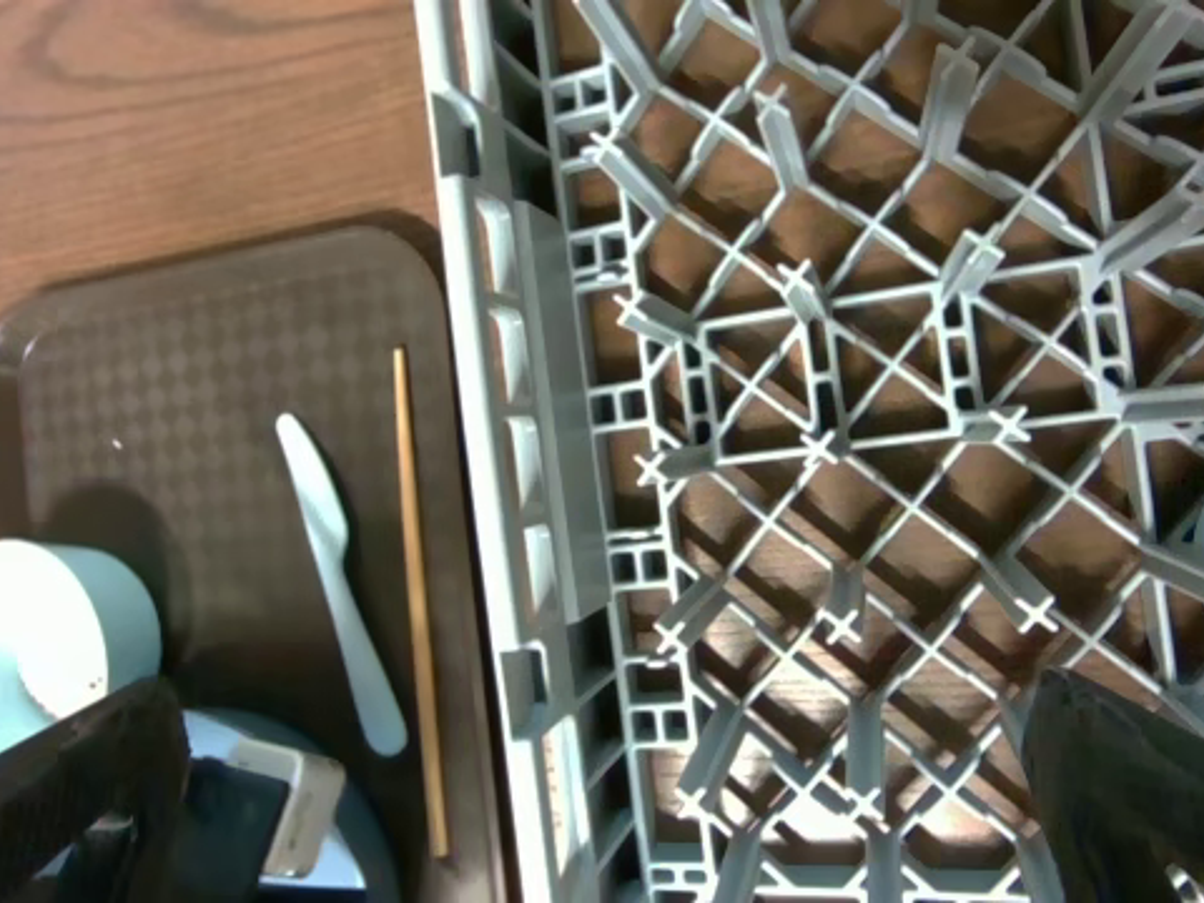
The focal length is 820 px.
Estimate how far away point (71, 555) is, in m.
0.409
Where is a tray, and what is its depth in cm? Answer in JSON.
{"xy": [149, 364], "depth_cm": 43.1}
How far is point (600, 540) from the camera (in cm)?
34.0
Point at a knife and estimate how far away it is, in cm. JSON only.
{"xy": [304, 462], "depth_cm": 39.8}
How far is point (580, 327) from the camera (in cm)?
34.6
